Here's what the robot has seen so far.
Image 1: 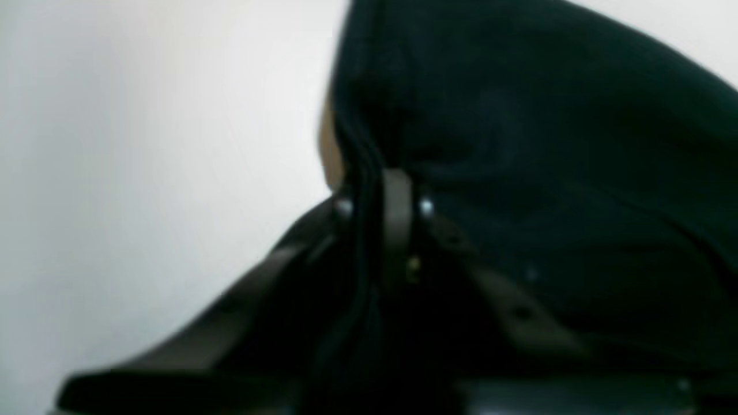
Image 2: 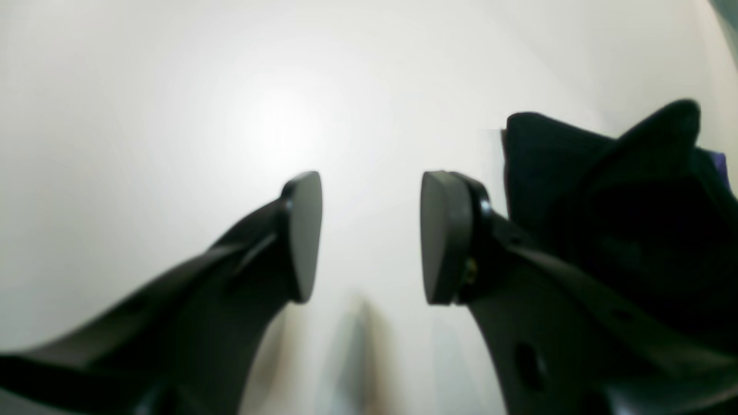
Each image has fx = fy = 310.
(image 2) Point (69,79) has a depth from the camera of 16.1 cm.
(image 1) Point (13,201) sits 11.5 cm from the camera.
